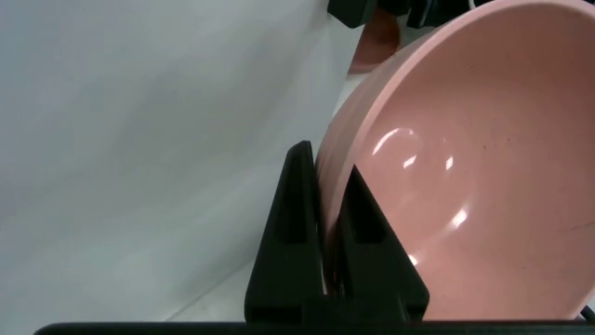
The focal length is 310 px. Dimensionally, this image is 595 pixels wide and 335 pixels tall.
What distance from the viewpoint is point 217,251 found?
350 millimetres

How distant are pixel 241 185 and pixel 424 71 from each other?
0.591 ft

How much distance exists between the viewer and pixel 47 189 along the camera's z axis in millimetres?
132

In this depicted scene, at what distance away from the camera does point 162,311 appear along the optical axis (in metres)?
0.378

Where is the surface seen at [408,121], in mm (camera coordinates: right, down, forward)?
(54, -25, 146)

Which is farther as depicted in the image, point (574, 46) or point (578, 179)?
point (578, 179)

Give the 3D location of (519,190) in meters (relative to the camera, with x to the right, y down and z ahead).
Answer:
(0.112, 0.009, 0.151)

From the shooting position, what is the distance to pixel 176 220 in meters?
0.229

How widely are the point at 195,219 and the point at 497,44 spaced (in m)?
0.227

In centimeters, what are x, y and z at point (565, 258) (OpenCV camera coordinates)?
(12.3, 3.9, 13.8)

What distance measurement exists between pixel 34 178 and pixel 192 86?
75 mm

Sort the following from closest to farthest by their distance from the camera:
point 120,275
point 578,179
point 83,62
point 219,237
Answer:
point 83,62 < point 578,179 < point 120,275 < point 219,237

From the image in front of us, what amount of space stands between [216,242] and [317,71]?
0.211m

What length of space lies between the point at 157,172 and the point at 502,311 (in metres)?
0.190

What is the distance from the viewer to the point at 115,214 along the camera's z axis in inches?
6.91

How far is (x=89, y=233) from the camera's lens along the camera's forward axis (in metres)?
0.173

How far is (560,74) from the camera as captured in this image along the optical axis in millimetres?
118

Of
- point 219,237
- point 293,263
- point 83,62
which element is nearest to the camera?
point 293,263

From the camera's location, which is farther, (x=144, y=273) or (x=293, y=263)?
(x=144, y=273)

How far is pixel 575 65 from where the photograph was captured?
4.41 inches

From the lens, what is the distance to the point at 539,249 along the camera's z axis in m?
0.145

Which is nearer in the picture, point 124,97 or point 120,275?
point 124,97

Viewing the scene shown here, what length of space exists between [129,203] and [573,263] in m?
0.227
